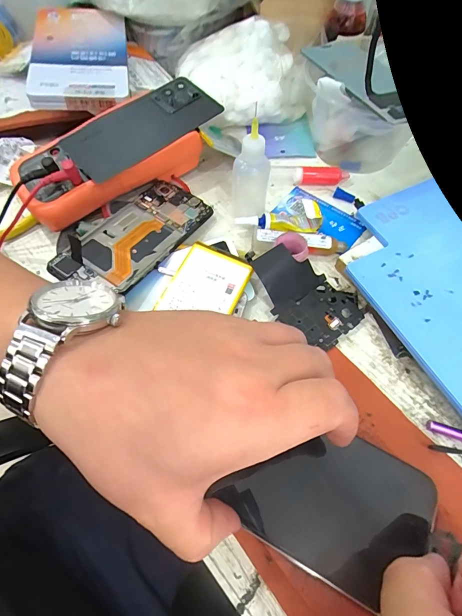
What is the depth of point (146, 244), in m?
0.332
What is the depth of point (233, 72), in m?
0.381
